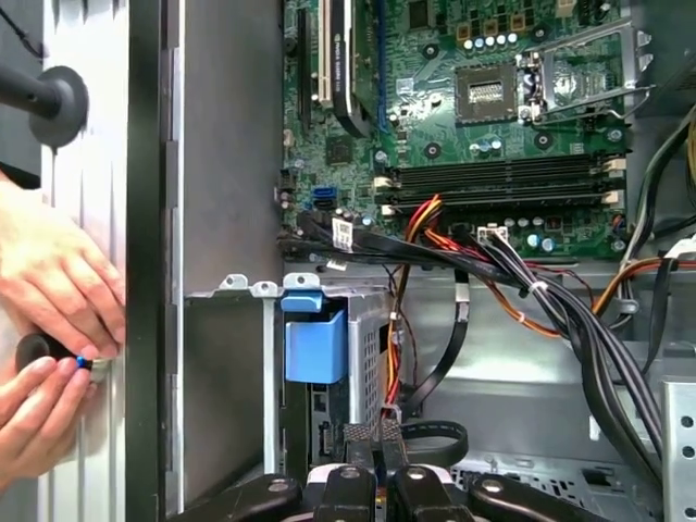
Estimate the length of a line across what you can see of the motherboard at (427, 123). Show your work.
Physical size ≈ 24.3 cm
Endpoints: (285, 118), (626, 132)
Size in pixels = sqrt((626 - 285)^2 + (132 - 118)^2) = 341 px
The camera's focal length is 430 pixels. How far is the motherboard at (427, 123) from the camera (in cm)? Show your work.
Distance = focal length * physical size / size in pixels = 430 * 24.3 / 341 = 30.6 cm
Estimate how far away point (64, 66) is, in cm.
44.0
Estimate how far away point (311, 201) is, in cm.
34.0
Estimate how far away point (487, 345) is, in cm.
31.6
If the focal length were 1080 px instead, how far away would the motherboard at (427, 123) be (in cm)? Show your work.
Distance = focal length * physical size / size in pixels = 1080 * 24.3 / 341 = 77.0 cm
